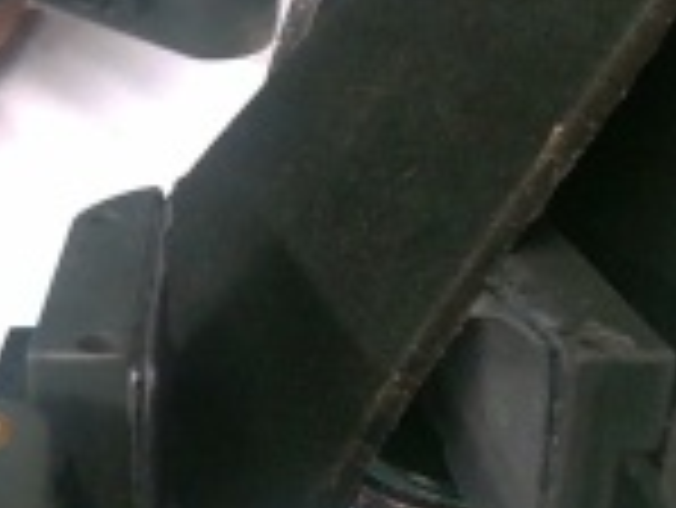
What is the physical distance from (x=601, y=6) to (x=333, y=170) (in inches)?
1.12

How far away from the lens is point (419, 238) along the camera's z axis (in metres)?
0.080

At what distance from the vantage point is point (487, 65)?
8.5 cm

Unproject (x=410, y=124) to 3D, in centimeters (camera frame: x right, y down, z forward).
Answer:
(0.6, -1.2, 8.9)

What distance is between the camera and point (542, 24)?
8.2 cm

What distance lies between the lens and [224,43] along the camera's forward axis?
0.472 ft

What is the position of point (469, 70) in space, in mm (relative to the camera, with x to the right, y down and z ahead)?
(11, -16, 86)

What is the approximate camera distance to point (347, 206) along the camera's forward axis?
0.089 metres

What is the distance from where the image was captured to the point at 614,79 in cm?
7.4

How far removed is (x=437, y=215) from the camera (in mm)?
80

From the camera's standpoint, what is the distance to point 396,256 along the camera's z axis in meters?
0.081

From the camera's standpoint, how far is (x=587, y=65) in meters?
0.076

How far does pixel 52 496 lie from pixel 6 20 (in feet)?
0.678

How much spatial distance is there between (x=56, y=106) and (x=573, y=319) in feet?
0.576

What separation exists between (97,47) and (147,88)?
28 millimetres

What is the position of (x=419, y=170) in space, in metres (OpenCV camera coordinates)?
(0.007, -0.007, 0.085)

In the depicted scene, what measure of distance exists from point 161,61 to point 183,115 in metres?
0.020
